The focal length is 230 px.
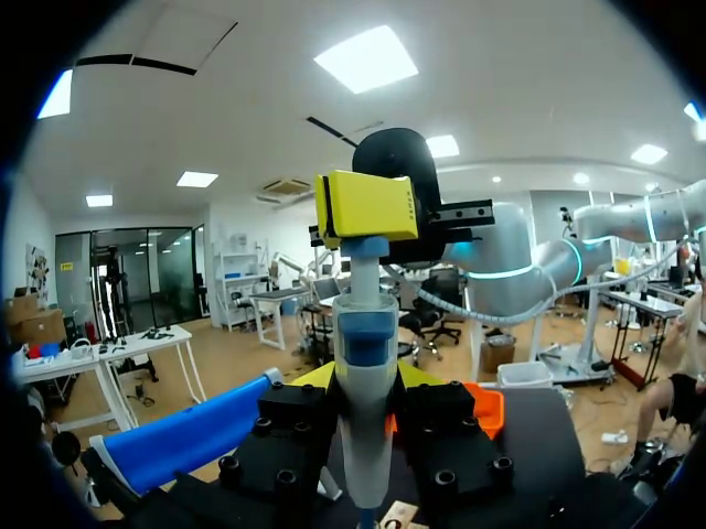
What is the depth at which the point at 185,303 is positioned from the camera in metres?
4.480

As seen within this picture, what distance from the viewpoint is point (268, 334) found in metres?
3.679

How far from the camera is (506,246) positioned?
0.251 m

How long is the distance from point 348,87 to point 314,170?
1967 mm

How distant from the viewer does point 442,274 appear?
10.710 ft

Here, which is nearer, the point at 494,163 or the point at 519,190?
the point at 494,163

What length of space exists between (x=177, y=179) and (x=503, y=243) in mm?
4007

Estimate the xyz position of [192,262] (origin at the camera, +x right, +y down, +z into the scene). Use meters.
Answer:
(-4.259, -0.328, 4.678)

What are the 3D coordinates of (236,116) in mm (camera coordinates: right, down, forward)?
(-1212, -1522, 1592)

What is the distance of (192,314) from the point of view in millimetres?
4601

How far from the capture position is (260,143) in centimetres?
224.6

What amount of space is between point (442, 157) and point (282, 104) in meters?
2.419

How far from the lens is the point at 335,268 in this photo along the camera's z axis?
11.326 ft

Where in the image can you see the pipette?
[364,363]

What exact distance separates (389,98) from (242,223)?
4052 mm

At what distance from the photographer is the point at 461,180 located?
12.498 feet

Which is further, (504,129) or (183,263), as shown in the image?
(183,263)

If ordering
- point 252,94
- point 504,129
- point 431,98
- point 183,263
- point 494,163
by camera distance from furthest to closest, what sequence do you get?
point 183,263, point 494,163, point 504,129, point 431,98, point 252,94
